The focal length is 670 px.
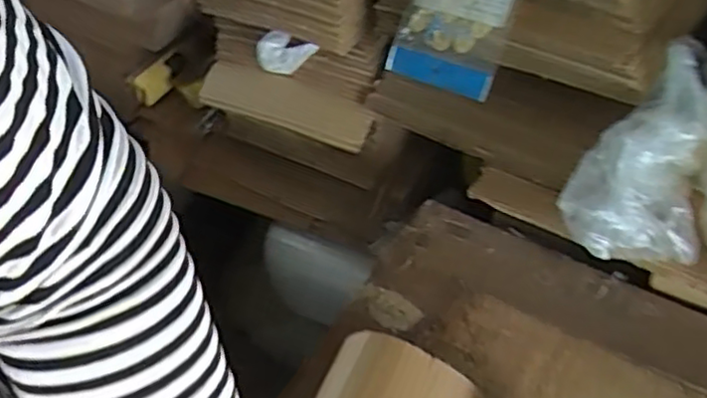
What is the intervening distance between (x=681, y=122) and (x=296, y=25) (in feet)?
1.61

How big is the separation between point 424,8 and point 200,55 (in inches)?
19.79

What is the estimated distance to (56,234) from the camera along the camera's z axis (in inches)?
10.22

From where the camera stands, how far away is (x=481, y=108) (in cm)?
78.4

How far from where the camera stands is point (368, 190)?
932 millimetres

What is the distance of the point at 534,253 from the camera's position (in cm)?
71.6

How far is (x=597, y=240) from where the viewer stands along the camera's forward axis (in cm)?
62.3

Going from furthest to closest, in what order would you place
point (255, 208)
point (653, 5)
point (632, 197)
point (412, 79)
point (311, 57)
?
point (255, 208) → point (311, 57) → point (412, 79) → point (653, 5) → point (632, 197)

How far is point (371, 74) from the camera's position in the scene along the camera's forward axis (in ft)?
2.82

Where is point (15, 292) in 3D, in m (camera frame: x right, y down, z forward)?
(-0.132, 0.036, 0.266)

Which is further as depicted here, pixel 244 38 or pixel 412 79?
pixel 244 38

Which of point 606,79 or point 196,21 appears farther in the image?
point 196,21

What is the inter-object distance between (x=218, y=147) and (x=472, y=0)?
494 millimetres

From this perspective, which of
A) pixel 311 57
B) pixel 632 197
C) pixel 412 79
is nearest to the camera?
pixel 632 197

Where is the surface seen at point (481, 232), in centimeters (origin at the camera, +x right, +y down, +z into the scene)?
(14.3, 3.7, 74.4)

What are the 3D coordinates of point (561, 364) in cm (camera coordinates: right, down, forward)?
(19.7, 15.6, 63.2)

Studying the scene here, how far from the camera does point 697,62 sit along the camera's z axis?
26.26 inches

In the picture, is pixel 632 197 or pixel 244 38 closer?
pixel 632 197

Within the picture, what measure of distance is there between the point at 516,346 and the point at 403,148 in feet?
0.98

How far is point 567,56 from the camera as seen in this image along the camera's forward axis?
713mm

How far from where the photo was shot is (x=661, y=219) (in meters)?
0.63

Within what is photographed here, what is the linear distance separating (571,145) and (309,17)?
373mm

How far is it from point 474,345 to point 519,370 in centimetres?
4.8
